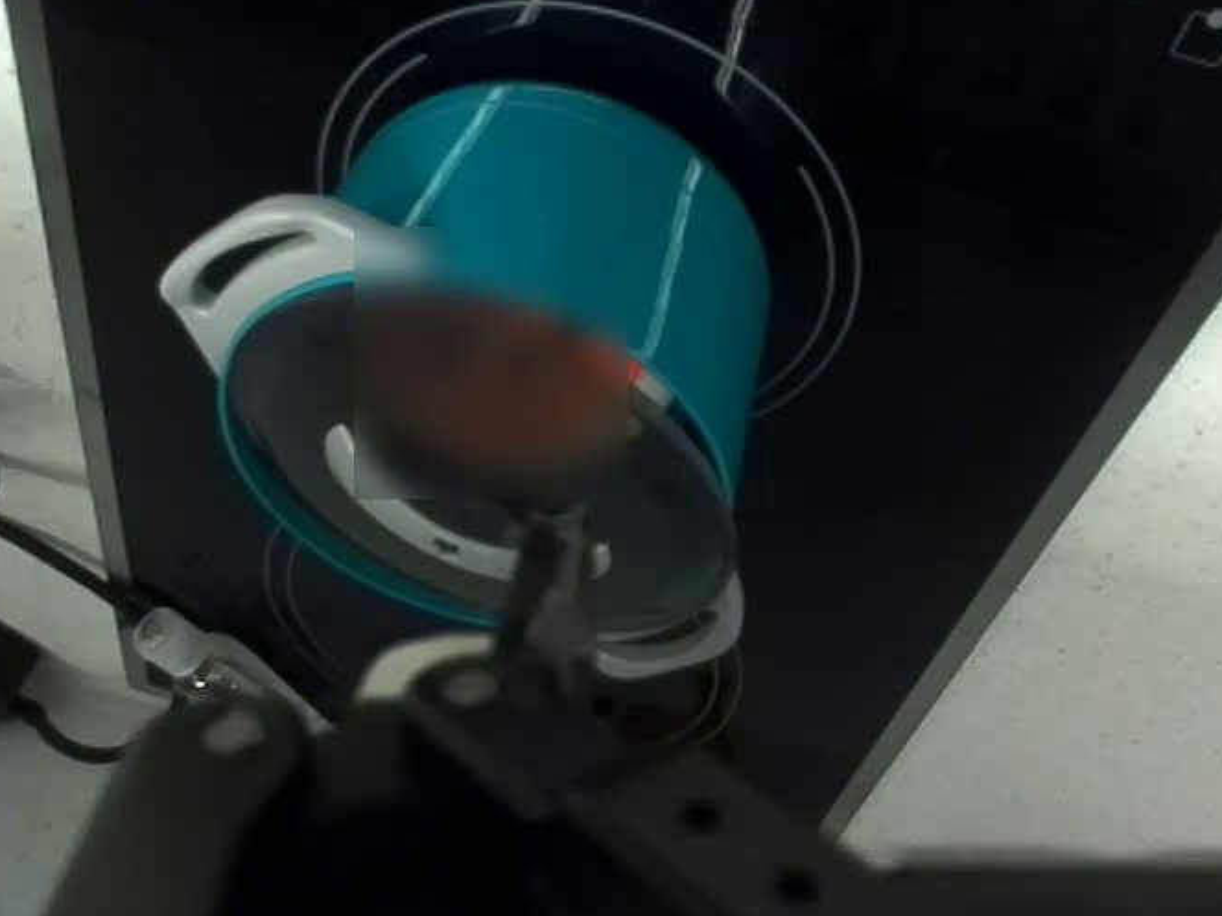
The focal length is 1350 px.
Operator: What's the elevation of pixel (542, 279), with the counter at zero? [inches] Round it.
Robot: 3 in.
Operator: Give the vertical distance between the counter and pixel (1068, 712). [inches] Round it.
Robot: 0 in.
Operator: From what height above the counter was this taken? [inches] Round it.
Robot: 10 in.
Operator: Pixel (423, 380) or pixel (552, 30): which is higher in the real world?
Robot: Pixel (423, 380).
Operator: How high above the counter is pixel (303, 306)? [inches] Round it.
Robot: 3 in.
